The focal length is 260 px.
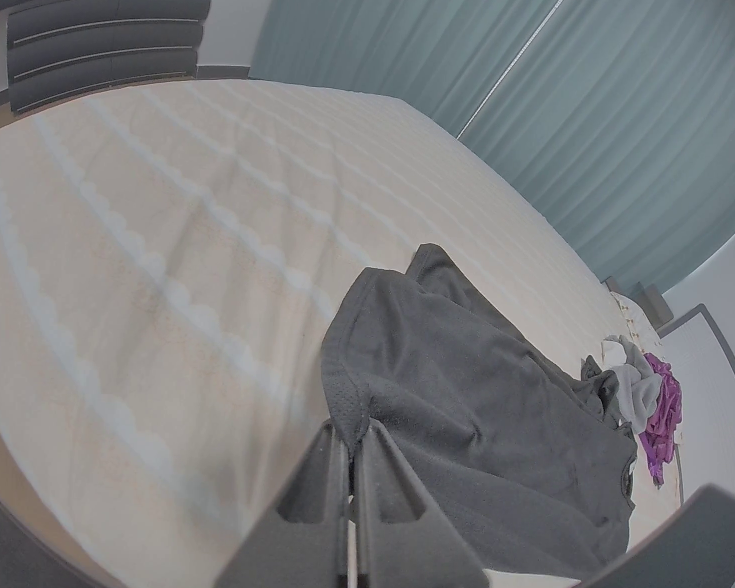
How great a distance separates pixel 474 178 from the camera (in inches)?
28.47

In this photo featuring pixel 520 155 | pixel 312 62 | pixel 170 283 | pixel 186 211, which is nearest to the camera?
pixel 170 283

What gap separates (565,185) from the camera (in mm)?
1183

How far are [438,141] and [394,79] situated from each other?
2.754 feet

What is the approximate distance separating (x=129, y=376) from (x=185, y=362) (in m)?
0.034

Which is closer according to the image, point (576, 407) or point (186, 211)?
point (186, 211)

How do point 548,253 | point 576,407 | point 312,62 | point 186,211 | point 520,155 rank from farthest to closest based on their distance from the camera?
point 312,62, point 520,155, point 548,253, point 576,407, point 186,211

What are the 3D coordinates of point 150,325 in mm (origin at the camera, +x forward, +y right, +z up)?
(125, -130, -19)

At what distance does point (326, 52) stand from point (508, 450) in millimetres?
2044

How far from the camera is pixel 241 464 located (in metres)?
0.114

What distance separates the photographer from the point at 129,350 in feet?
0.365

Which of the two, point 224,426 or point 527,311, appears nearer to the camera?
point 224,426

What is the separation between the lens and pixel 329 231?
0.817ft

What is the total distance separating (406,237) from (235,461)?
28.0 centimetres

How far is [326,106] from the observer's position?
0.492 meters

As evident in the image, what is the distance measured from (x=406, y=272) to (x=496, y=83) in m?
1.483

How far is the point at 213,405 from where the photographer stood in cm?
12.3

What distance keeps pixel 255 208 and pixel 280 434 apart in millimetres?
188

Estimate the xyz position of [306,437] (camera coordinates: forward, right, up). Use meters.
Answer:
(0.139, -0.035, -0.085)

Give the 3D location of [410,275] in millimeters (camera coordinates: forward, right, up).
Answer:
(266, 44, 19)

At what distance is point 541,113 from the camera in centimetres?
103.7

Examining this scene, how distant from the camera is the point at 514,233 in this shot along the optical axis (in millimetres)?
583

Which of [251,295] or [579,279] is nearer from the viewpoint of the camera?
[251,295]
